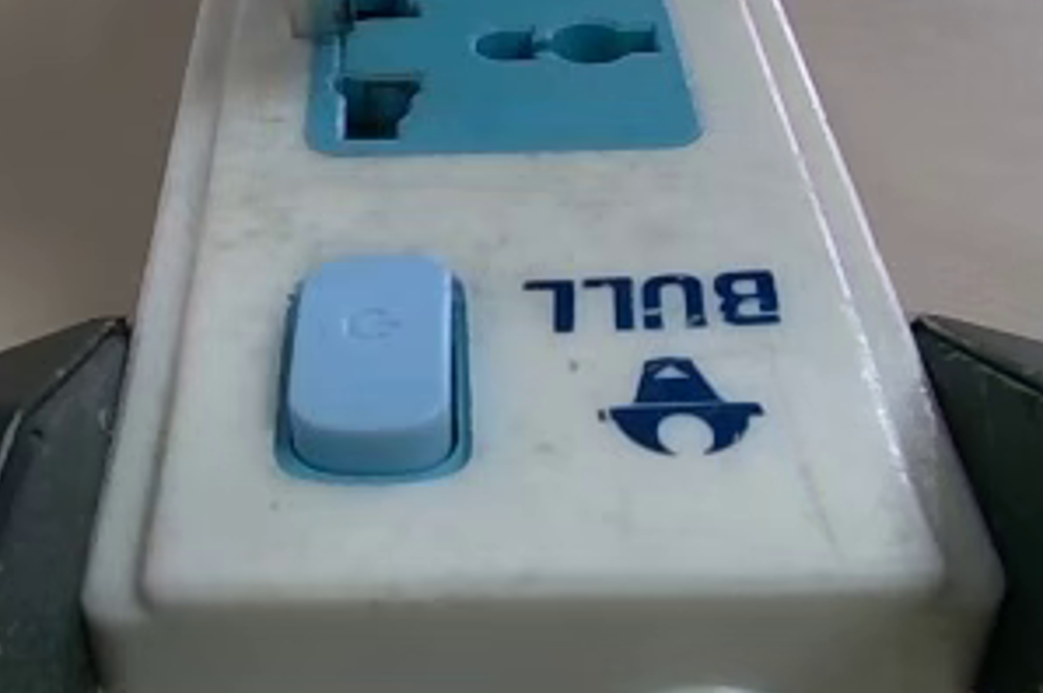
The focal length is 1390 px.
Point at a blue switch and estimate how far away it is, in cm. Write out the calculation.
Pixel: (372, 365)
Edges: (288, 367), (460, 367)
Apparent size = 460 - 288 = 172 px
Actual size ≈ 1.1 cm
Depth = focal length · actual size / apparent size = 1390 · 1.1 / 172 = 8.9 cm
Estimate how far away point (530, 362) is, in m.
0.096
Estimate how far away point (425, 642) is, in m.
0.083
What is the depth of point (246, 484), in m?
0.088
